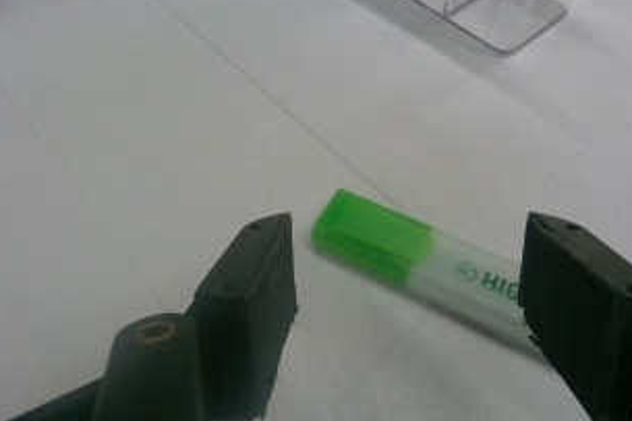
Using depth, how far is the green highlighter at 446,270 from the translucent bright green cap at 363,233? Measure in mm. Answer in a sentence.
Measured point to point, the green highlighter at 446,270 and the translucent bright green cap at 363,233 are 32 mm apart.
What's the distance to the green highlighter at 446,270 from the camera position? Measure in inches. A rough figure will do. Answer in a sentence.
From where the picture was taken, the green highlighter at 446,270 is about 6 in away.
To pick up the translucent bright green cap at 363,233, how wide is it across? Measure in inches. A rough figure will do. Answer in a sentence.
Edge to edge, the translucent bright green cap at 363,233 spans 1 in.
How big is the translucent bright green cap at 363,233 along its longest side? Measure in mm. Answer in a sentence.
The overall length of the translucent bright green cap at 363,233 works out to 41 mm.
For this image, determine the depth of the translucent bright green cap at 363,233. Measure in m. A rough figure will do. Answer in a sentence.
From the lens, the translucent bright green cap at 363,233 is about 0.16 m away.
